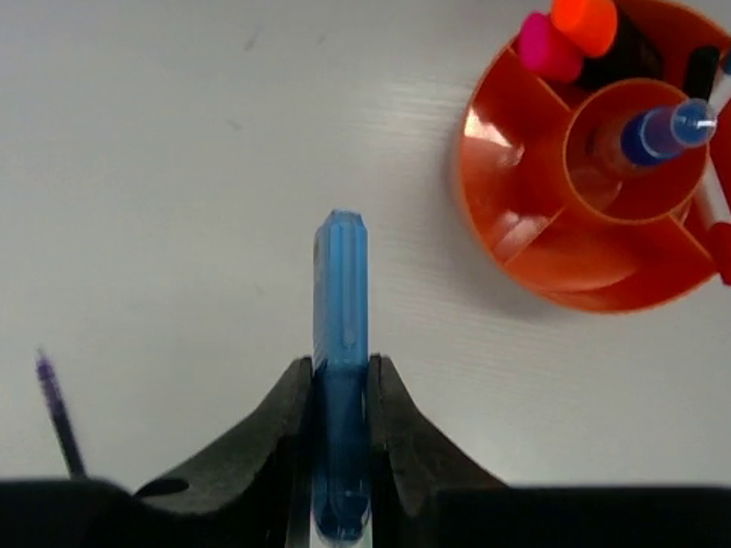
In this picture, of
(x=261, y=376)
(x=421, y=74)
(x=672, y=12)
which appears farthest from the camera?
(x=261, y=376)

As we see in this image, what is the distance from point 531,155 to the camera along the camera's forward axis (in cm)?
31.7

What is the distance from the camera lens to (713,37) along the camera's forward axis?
287mm

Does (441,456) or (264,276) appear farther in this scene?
(264,276)

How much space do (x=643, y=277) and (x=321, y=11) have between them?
0.245 meters

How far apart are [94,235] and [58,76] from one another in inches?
4.03

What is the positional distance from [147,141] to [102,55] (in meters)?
0.060

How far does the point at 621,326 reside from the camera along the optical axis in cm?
38.6

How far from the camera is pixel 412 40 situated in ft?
1.215

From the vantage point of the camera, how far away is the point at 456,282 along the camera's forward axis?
0.387 metres

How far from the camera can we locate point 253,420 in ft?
0.320

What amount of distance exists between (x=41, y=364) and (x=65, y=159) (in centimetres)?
13.9

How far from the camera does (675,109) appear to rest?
0.219 m

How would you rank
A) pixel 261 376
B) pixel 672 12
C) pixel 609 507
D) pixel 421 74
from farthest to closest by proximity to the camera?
pixel 261 376 → pixel 421 74 → pixel 672 12 → pixel 609 507

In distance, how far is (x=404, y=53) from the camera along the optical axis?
37.1 centimetres

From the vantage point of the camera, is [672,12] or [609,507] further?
[672,12]

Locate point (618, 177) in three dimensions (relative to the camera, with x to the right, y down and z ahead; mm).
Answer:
(117, -45, 278)

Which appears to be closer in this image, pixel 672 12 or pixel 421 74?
pixel 672 12

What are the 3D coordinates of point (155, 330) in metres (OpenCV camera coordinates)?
(-0.140, 0.038, 0.398)

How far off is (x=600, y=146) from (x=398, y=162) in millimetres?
137

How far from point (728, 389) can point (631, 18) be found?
0.249 m

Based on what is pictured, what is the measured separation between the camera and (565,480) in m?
0.400

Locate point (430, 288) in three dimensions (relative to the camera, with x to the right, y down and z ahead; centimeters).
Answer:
(4.2, 0.9, 38.8)
